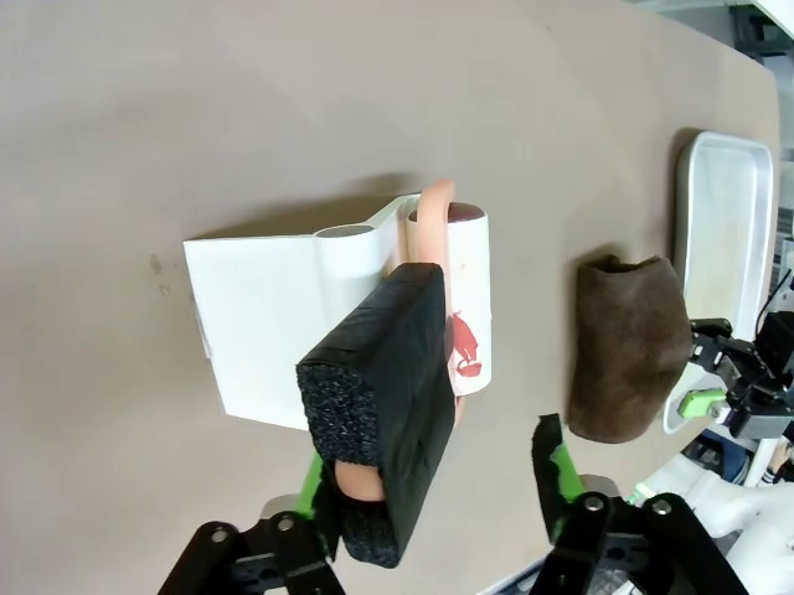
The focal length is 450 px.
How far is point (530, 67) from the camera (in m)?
0.276
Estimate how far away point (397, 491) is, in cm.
11.8
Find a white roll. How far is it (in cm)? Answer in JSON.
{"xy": [469, 253], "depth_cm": 22.5}
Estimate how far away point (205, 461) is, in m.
0.250
